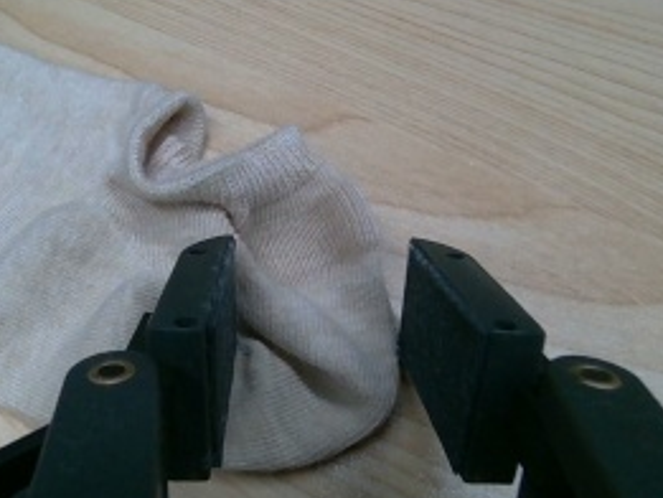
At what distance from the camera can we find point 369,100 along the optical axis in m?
0.146

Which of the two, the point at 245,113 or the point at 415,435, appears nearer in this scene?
the point at 415,435

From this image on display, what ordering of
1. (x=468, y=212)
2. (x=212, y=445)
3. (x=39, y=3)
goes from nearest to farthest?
1. (x=212, y=445)
2. (x=468, y=212)
3. (x=39, y=3)

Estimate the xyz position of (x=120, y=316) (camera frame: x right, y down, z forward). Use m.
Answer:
(-0.038, 0.012, 0.095)

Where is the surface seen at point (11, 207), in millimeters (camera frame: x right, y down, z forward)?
(-66, -9, 108)

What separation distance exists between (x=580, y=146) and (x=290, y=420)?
0.100 meters

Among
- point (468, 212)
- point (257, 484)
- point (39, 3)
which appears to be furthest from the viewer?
point (39, 3)

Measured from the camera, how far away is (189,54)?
0.152m

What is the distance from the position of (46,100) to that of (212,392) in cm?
9.6

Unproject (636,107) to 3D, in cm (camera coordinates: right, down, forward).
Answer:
(7.7, -3.6, 14.9)

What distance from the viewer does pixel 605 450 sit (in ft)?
0.191

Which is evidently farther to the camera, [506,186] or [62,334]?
[506,186]

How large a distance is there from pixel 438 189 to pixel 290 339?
58 millimetres

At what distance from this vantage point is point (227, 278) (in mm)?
87

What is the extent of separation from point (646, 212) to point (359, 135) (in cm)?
6.7

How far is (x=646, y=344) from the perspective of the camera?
115mm

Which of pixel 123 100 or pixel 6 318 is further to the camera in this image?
pixel 123 100

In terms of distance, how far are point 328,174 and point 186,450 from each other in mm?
63

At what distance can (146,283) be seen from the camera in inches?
3.90

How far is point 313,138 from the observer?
0.138 meters

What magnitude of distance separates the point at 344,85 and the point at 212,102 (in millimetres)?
35

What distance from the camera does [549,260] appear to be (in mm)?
123

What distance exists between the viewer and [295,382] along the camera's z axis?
0.299ft
